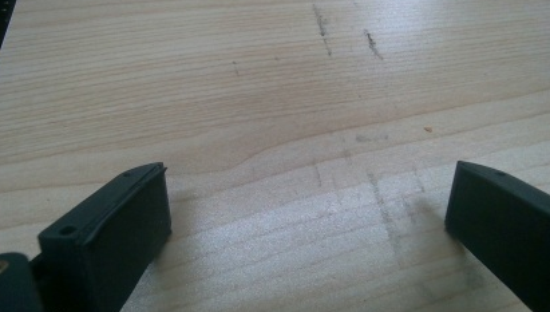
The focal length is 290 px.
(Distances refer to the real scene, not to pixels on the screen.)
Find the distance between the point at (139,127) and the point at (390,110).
0.101 metres
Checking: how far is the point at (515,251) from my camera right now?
0.066 metres
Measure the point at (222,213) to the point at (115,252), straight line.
0.041 metres
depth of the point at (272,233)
0.096 metres
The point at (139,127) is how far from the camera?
0.116 metres
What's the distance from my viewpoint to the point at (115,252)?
0.061 metres
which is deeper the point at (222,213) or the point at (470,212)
the point at (222,213)
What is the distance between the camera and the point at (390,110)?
0.118 metres
